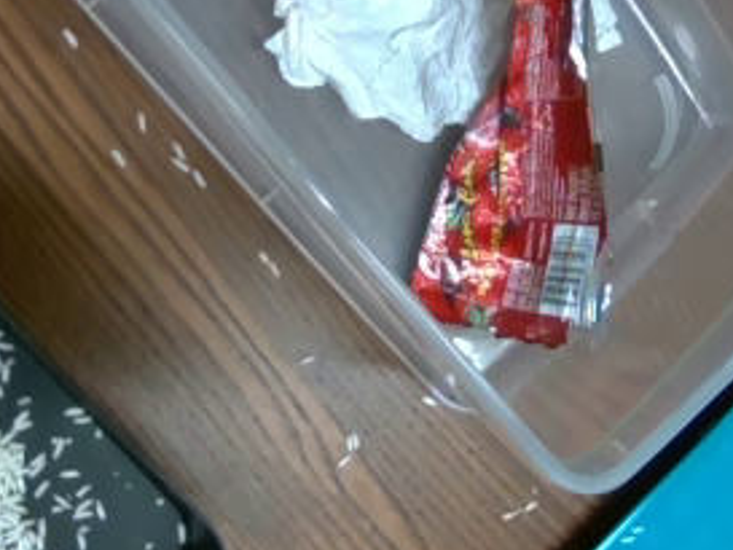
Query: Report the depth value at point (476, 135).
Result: 31.0 centimeters, roughly.
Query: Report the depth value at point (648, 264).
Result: 34.9 centimeters, roughly.
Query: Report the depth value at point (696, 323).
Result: 27.1 centimeters, roughly.
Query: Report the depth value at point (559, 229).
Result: 30.7 centimeters, roughly.
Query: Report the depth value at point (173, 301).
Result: 30.5 centimeters, roughly.
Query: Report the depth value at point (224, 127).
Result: 30.3 centimeters, roughly.
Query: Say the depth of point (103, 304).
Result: I'd estimate 29.9 centimeters.
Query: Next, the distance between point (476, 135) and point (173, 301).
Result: ~12.1 centimeters
